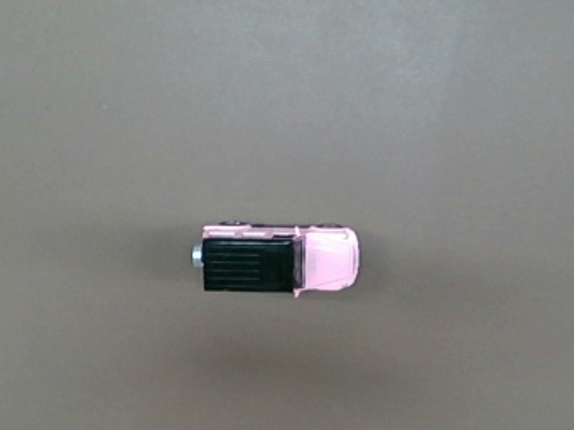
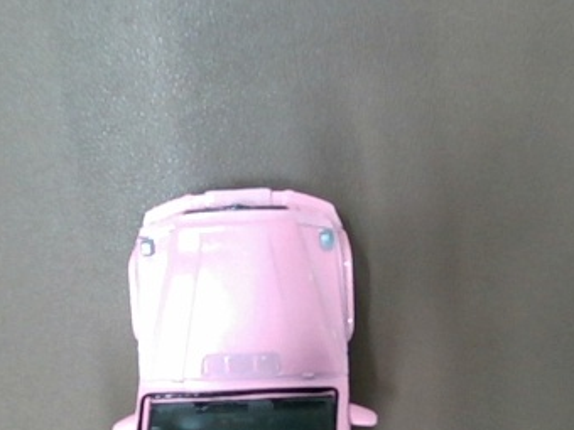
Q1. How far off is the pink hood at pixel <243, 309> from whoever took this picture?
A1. 15 centimetres.

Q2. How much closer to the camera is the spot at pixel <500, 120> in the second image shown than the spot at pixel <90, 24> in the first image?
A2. 37 centimetres.

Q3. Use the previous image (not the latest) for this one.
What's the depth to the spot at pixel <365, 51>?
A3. 52 centimetres.

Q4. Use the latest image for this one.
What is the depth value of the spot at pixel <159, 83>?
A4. 16 centimetres.

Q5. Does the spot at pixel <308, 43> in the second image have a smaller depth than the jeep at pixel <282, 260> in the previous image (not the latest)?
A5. Yes.

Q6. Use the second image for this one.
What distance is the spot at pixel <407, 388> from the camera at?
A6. 17 centimetres.

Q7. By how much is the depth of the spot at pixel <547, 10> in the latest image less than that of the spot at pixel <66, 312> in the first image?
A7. 41 centimetres.

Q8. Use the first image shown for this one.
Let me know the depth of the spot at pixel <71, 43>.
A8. 53 centimetres.

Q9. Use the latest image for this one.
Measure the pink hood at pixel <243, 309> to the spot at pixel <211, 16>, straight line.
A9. 7 centimetres.

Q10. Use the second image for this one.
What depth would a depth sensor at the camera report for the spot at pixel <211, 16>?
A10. 16 centimetres.

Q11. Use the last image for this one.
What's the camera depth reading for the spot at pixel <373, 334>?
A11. 17 centimetres.

